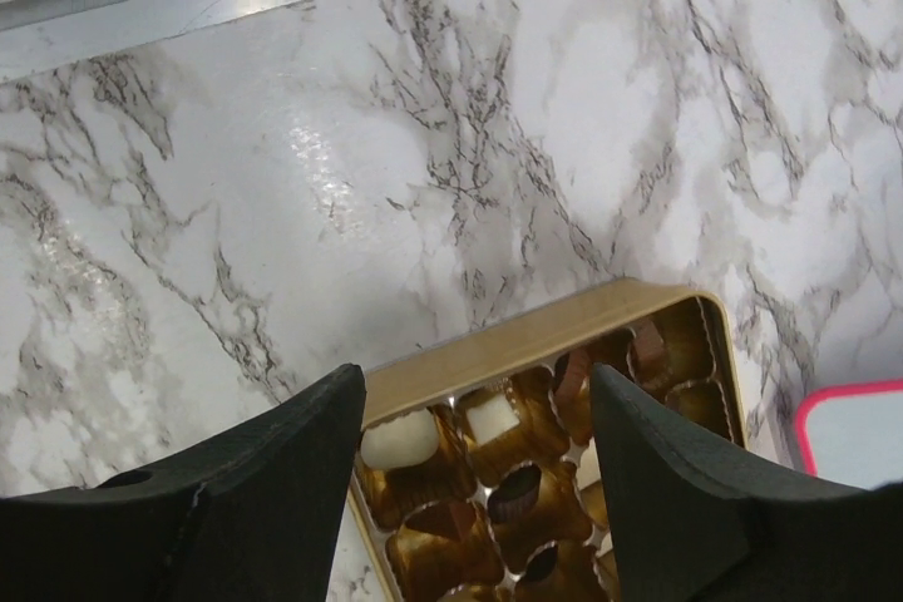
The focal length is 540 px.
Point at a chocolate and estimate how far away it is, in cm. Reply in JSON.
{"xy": [513, 498], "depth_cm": 23.8}
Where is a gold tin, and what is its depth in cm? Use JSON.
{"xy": [450, 552], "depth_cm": 23.0}
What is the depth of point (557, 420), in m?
0.239
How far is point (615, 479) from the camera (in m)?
0.118
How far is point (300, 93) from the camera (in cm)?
22.6
